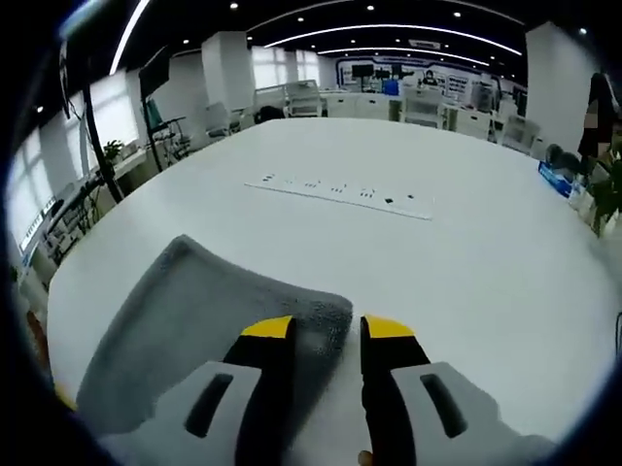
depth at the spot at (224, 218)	25.4 cm
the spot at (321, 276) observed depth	17.2 cm
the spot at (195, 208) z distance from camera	28.8 cm
